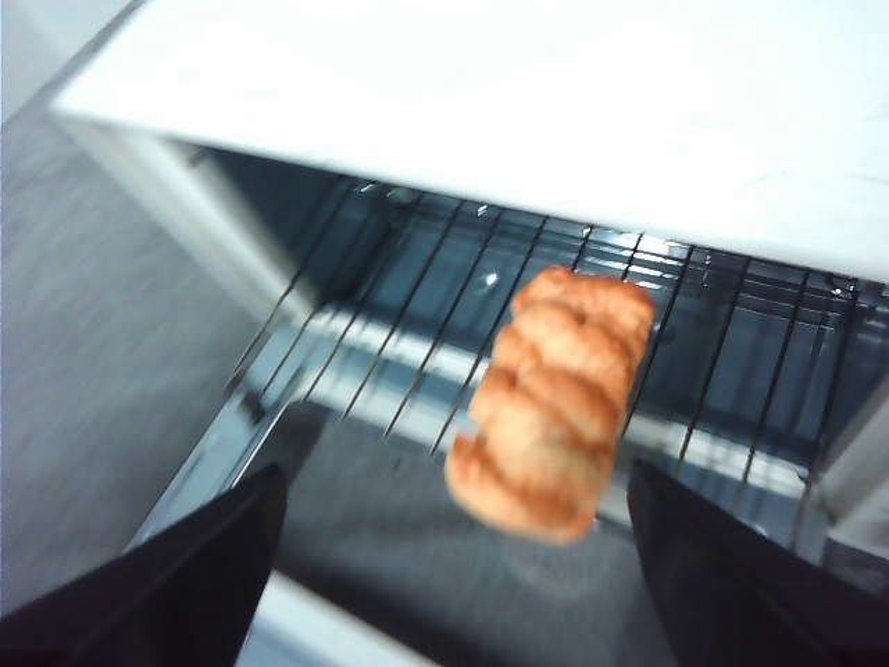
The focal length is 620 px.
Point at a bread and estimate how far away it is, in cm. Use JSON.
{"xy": [556, 396], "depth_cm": 21.4}
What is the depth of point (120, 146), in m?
0.242
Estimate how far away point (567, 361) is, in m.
0.221
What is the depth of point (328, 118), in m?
0.185
